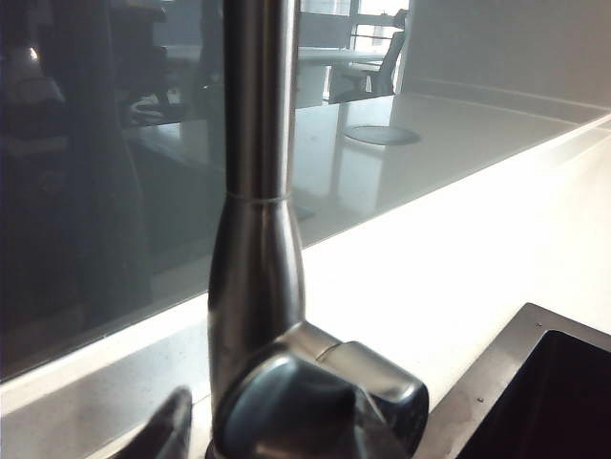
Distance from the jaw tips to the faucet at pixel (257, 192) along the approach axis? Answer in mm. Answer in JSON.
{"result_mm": 79}

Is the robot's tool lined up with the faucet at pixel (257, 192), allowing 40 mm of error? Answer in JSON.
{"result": true}

